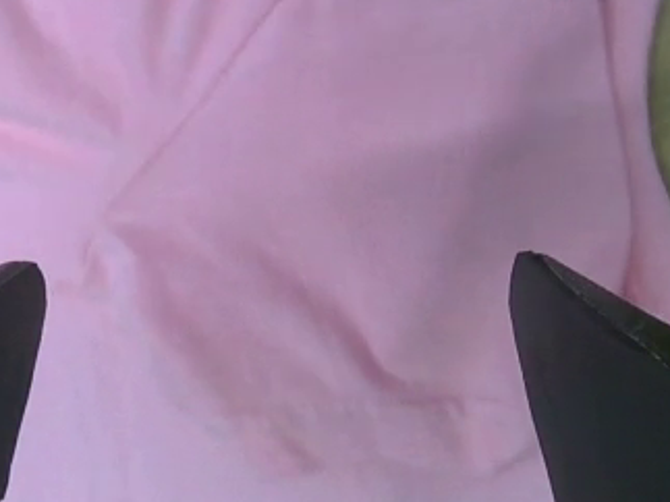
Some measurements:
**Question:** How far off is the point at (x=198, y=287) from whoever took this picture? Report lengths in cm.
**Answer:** 27.3

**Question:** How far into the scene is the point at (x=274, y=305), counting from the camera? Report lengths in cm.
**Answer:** 26.6

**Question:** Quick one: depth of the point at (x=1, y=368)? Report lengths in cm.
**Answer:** 12.8

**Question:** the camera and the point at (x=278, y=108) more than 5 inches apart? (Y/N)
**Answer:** Y

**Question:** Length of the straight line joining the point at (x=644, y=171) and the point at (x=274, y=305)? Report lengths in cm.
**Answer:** 11.8

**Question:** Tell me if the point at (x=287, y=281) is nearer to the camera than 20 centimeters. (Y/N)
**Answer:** N

